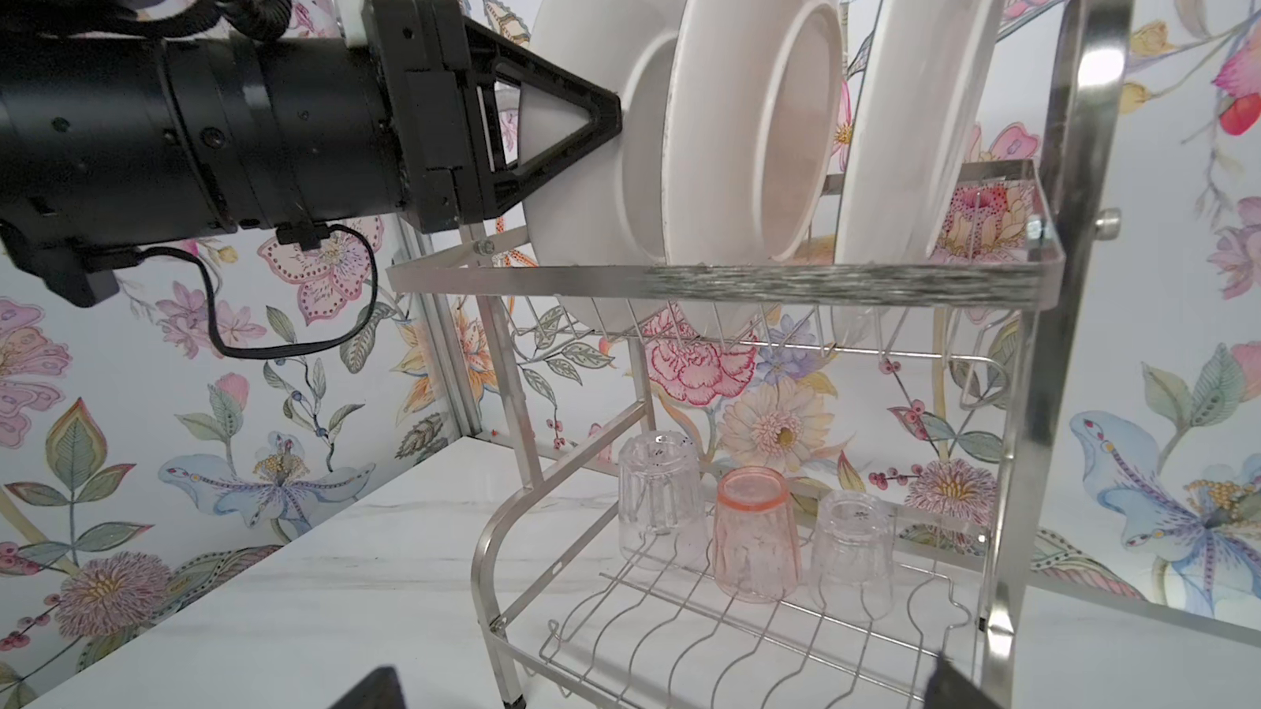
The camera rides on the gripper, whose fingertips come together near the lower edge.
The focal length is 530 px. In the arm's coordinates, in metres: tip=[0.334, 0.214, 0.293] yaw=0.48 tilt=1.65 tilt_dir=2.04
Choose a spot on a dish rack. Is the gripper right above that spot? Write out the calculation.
Dish rack: at (740, 280)
Spot straight below the gripper: below the image
Offset right in the image ≈ 0.035 m
Offset up in the image ≈ 0.108 m
Image right, in the arm's axes = (cos(yaw), sin(yaw)) = (cos(0.48), sin(0.48)) = (0.887, 0.462)
Image up, in the arm's axes = (-sin(yaw), cos(yaw)) = (-0.462, 0.887)
Move = offset right × image right + offset up × image up = 0.035 × (0.887, 0.462) + 0.108 × (-0.462, 0.887) = (-0.019, 0.112) m
New position = tip + move = (0.334, 0.214) + (-0.019, 0.112) = (0.315, 0.326) m
Distance to move = √((-0.019)² + 0.112²) = 0.114 m
Lined up (within 0.02 m)? 0.114 ≥ 0.02, so no
